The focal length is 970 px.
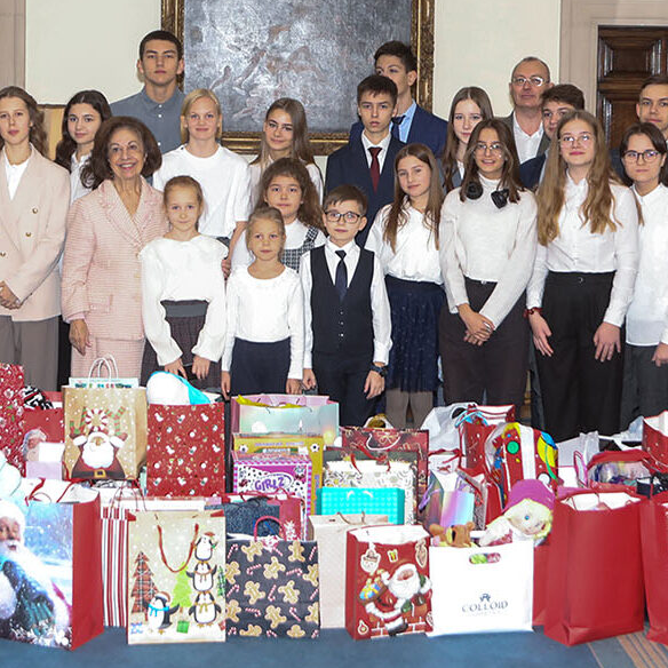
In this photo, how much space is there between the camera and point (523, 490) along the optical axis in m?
2.28

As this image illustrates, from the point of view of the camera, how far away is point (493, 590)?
6.93ft

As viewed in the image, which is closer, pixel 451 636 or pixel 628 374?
pixel 451 636

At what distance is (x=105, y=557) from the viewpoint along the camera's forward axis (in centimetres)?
213

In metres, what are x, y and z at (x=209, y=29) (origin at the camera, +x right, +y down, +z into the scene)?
(-0.68, -1.67, 5.33)

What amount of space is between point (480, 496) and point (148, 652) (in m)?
0.93

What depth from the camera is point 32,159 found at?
148 inches

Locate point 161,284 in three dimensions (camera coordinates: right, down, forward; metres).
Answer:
(-0.63, -0.18, 3.55)

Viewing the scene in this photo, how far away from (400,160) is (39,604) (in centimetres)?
228

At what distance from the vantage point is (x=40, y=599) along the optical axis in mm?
2035

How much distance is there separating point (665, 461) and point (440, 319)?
140 cm

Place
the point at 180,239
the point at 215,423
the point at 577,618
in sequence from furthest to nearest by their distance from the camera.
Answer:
1. the point at 180,239
2. the point at 215,423
3. the point at 577,618

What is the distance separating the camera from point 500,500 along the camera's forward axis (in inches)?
97.2

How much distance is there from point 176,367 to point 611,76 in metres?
3.37

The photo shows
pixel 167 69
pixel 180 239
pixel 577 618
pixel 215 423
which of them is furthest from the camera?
pixel 167 69

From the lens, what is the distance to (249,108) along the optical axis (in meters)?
5.39

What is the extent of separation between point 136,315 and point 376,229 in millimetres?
990

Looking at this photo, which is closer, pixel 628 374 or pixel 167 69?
pixel 628 374

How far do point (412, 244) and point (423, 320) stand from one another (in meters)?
0.30

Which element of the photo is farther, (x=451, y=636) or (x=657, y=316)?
(x=657, y=316)

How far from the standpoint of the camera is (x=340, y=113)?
17.8 feet

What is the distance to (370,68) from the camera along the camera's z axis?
5.43 m

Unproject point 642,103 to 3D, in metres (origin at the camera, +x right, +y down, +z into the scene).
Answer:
(1.27, -0.95, 4.00)
